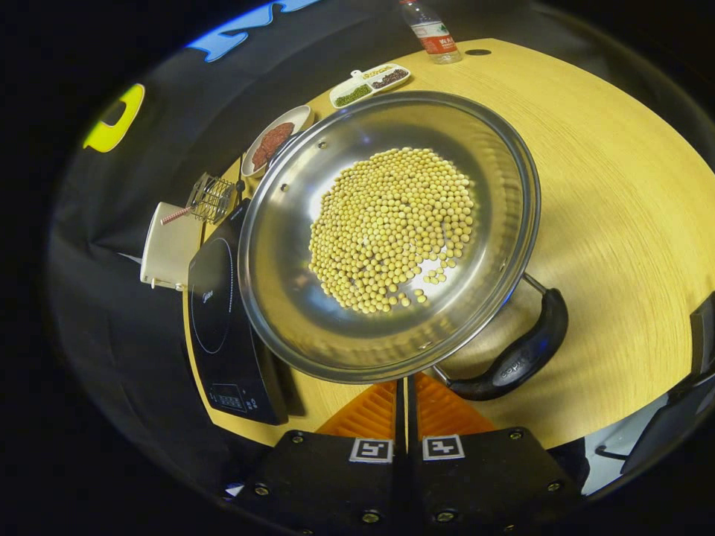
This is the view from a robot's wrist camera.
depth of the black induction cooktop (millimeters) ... 306
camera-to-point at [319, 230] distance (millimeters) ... 249
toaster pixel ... not in this picture
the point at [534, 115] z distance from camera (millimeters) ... 172
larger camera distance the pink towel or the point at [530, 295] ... can't see any pink towel
